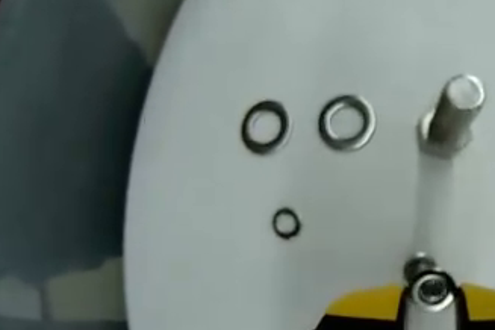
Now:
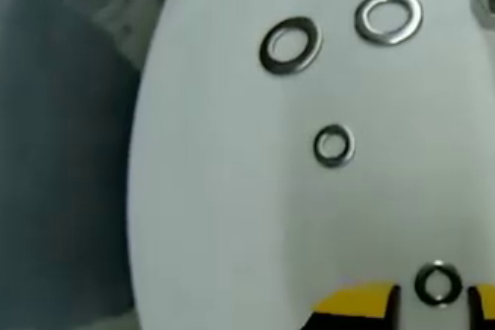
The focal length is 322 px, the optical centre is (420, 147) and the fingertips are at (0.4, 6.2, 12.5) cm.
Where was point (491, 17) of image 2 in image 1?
[428, 145]
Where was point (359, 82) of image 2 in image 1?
[313, 177]
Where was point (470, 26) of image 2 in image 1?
[411, 146]
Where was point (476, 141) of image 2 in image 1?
[391, 247]
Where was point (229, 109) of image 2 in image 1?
[212, 170]
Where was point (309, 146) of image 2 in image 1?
[269, 219]
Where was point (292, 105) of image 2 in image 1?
[261, 182]
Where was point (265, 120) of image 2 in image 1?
[240, 188]
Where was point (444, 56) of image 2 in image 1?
[384, 169]
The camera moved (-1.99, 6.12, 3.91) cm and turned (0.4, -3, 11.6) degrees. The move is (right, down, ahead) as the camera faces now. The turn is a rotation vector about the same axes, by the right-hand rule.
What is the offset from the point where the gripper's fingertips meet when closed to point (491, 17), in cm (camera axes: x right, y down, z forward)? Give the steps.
In image 1: (428, 145)
Lens distortion: too large to triangulate
Depth by eye ≈ 14.6 cm
Right of the camera ≈ 3.5 cm
Down from the camera ≈ -6.4 cm
Offset = (right, down, depth) − fingertips = (3.5, -6.4, 14.6) − (0.4, 6.2, 12.5) = (3.1, -12.6, 2.1) cm
Between the fingers? no
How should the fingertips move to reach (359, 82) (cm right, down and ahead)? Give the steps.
In image 1: (313, 177)
Lens distortion: small
Without the rotation = (313, 177) rotated by (-0.4, 3, -11.6) degrees = (339, 198)
Parallax in y = 198 − 82 = 116 px
Pixels from centre = 198 − 147 = 51 px
Depth = (focal length × move down − pixels from centre × move ahead) ÷ parallax = (322 × 6.12 − 51 × 3.91) ÷ 116 = (1970.64 − 199.41) ÷ 116 = 1771.23 ÷ 116 = 15.3 cm
Right of the camera ≈ -3.0 cm
Down from the camera ≈ -3.2 cm
Offset = (right, down, depth) − fingertips = (-3.0, -3.2, 15.3) − (0.4, 6.2, 12.5) = (-3.4, -9.4, 2.8) cm
Between the fingers? no
